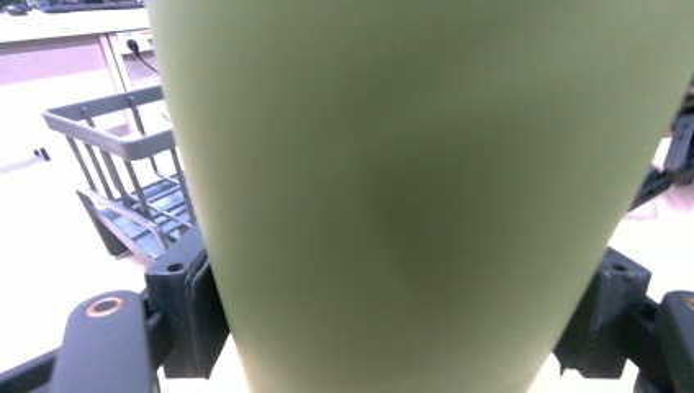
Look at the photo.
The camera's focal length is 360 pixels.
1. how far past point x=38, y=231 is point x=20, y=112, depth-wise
94.5 centimeters
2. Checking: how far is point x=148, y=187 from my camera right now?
24.4 centimeters
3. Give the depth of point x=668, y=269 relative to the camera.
22.0 centimeters
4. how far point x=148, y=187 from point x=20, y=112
141.6 centimeters
